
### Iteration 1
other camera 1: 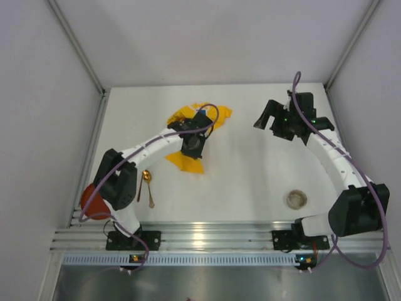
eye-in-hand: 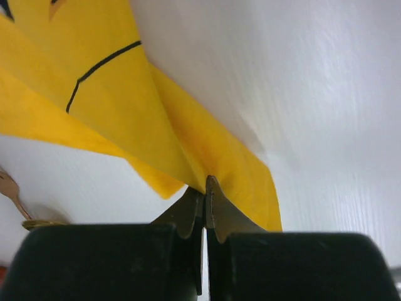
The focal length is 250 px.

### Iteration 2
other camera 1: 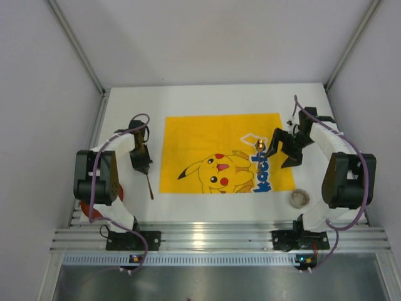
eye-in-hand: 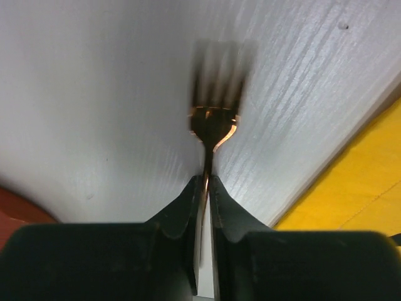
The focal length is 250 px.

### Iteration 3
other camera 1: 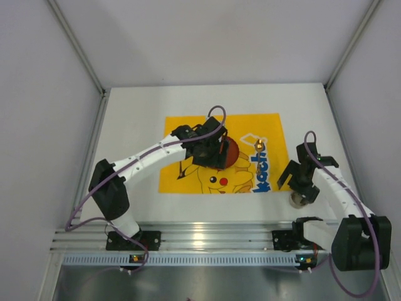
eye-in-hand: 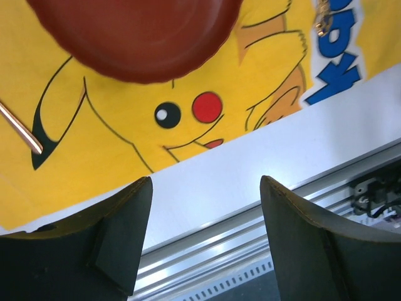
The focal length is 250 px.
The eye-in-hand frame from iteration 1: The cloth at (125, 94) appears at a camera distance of 0.186m.
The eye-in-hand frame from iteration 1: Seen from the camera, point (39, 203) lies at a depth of 0.263m.
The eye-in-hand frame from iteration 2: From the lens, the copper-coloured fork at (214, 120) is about 0.114m away.
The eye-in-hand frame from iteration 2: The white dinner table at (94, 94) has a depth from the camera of 0.109m.
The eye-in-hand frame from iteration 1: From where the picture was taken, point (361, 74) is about 0.183m away.
